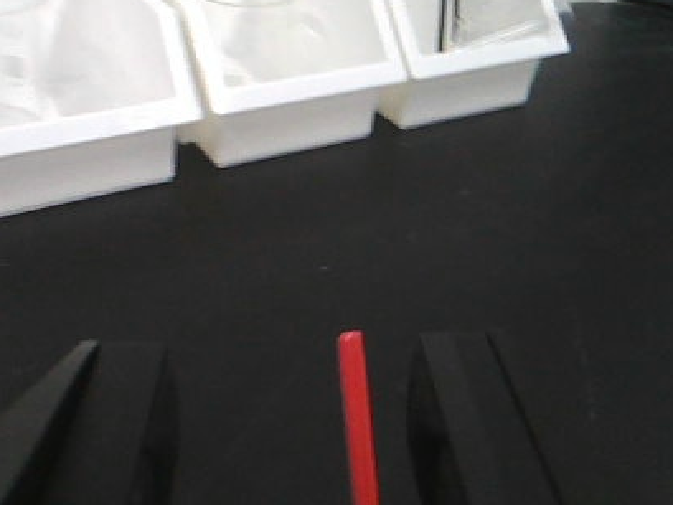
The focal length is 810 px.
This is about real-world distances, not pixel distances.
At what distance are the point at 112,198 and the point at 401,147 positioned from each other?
218 mm

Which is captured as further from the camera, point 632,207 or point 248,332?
point 632,207

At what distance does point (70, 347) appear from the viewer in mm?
402

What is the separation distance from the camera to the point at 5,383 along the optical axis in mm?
380

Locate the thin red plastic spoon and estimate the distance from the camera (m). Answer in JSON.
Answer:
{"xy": [358, 466], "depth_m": 0.242}

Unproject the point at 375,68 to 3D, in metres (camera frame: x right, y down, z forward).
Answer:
(0.028, -0.131, 0.573)

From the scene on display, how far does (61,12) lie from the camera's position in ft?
2.051

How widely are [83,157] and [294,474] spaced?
0.251 m

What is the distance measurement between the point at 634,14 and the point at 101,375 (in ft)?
3.147

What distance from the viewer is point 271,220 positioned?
51.3cm

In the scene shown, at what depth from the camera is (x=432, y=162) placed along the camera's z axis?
1.950ft

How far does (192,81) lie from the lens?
0.510 metres

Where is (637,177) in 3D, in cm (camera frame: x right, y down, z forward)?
(21.6, -5.5, 59.7)

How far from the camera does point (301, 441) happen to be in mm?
365

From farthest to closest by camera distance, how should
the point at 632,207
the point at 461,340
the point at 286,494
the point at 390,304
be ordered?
the point at 632,207 > the point at 390,304 > the point at 286,494 > the point at 461,340

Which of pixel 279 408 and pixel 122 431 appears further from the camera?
pixel 279 408

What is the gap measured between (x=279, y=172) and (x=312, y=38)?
0.140 meters

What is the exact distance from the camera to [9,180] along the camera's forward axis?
0.478 m
